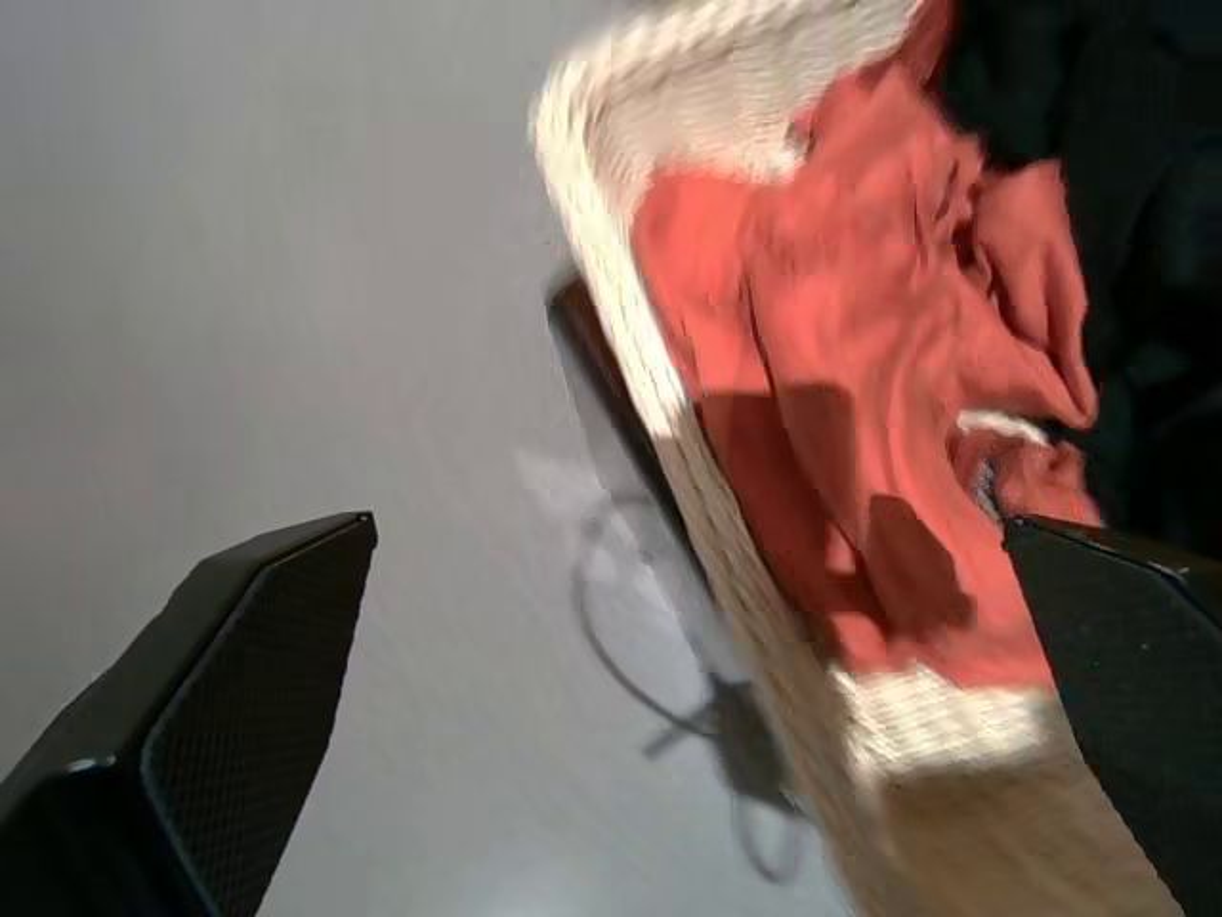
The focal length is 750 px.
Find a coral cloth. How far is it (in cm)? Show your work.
Pixel: (948, 306)
Endpoints: (809, 115), (1019, 685)
Apparent span = sqrt((1019 - 809)**2 + (685 - 115)**2) = 607 px
True span ~ 22.1 cm
Depth = focal length * true span / apparent span = 750 * 22.1 / 607 = 27.3 cm
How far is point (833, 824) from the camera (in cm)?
20.8
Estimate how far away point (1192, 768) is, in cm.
7.1
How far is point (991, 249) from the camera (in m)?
0.26
